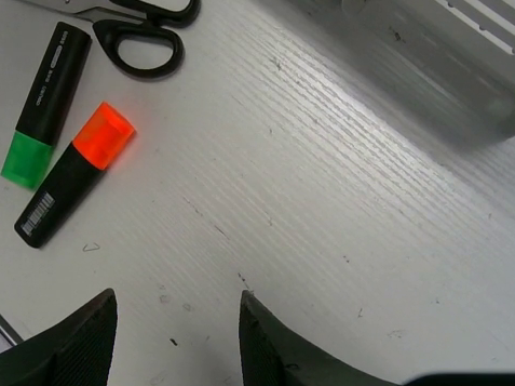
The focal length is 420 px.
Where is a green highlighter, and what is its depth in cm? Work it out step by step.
Location: (49, 101)
Edge pixels: (18, 184), (75, 27)
Size in pixels = sqrt((75 - 18)^2 + (184 - 27)^2) = 167 px
Actual size ≈ 10.5 cm
Depth = focal length * actual size / size in pixels = 420 * 10.5 / 167 = 26.4 cm
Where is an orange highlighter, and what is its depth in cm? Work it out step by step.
Location: (106, 133)
Edge pixels: (55, 164), (89, 190)
Size in pixels = sqrt((89 - 55)^2 + (190 - 164)^2) = 43 px
Actual size ≈ 2.7 cm
Depth = focal length * actual size / size in pixels = 420 * 2.7 / 43 = 26.4 cm
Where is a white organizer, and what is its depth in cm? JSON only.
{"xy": [471, 36], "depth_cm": 17.7}
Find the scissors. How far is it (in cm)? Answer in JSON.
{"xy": [121, 16], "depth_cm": 25.6}
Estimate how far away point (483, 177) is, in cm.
21.1
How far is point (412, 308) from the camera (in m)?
0.226
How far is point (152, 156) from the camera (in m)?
0.262
